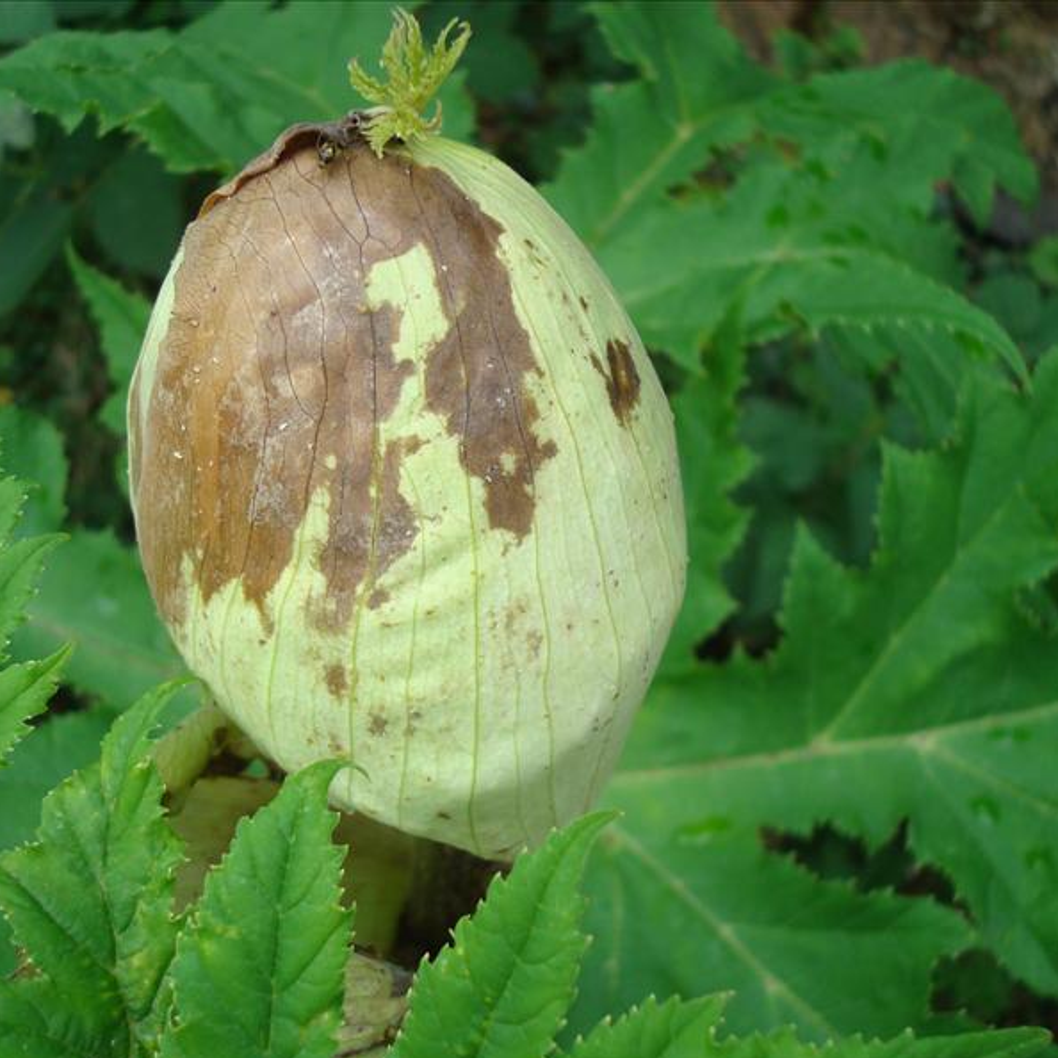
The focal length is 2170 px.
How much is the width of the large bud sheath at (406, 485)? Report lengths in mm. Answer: About 102 millimeters.
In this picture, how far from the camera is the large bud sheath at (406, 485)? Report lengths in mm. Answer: Roughly 396 millimeters.
